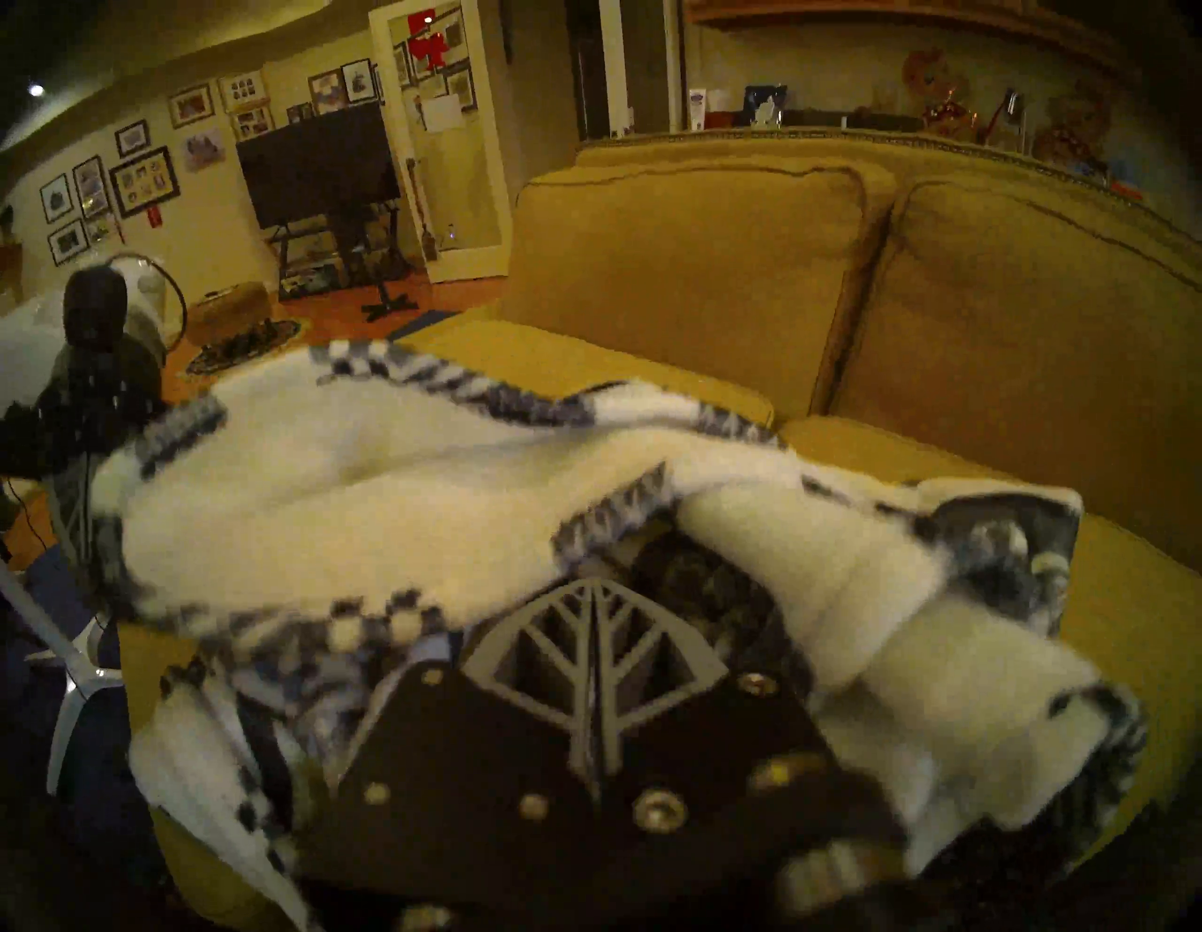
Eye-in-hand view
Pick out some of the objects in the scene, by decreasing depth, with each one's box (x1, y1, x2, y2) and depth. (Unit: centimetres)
black TV stand: [268, 202, 416, 316]; 364.7 cm
black flat-screen TV: [237, 103, 401, 228]; 340.8 cm
white door: [369, 0, 512, 282]; 299.0 cm
black picture frame: [393, 40, 416, 91]; 279.4 cm
white door: [598, 0, 685, 137]; 166.9 cm
teddy bear figurine: [902, 48, 978, 142]; 129.7 cm

